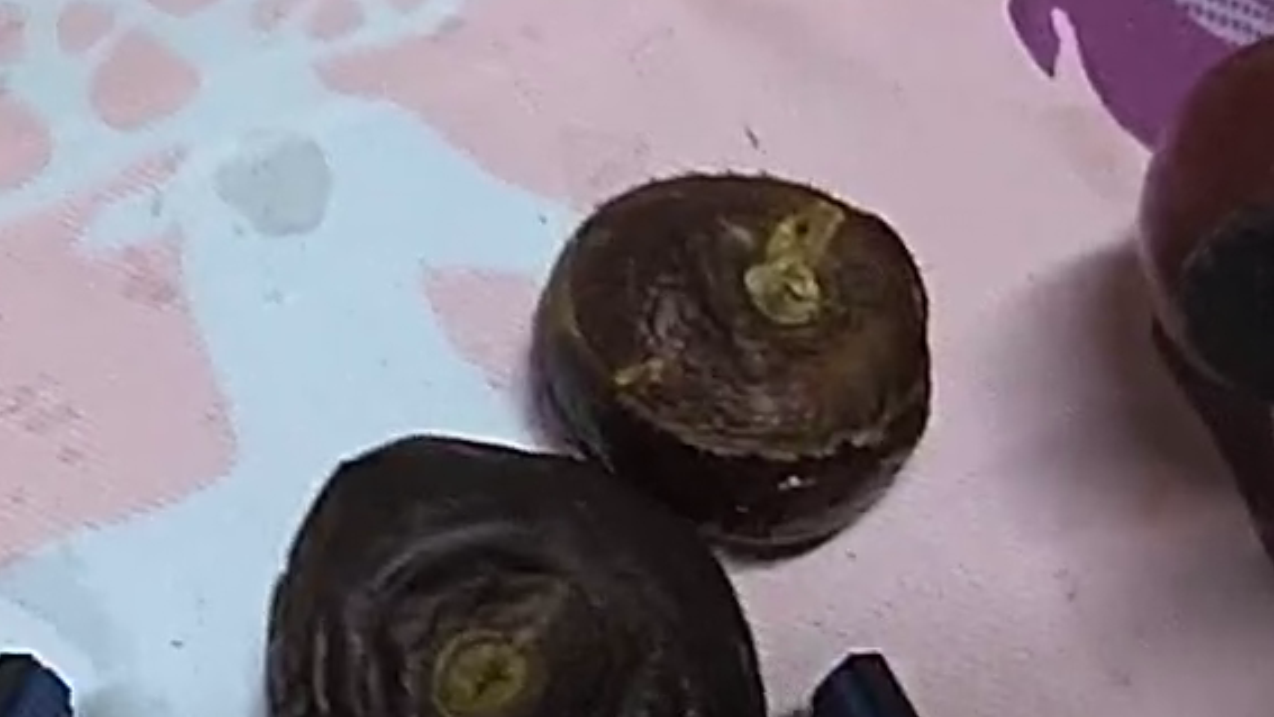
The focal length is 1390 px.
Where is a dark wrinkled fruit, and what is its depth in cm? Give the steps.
Pixel: (508, 659)
Edge pixels: (266, 688), (762, 688)
Apparent span = 762 - 266 = 496 px
Physical span ≈ 4.2 cm
Distance from the camera = focal length × physical span / apparent span = 1390 × 4.2 / 496 = 11.8 cm
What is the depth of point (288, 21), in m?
0.183
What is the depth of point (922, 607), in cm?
13.4
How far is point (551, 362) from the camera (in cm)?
13.8
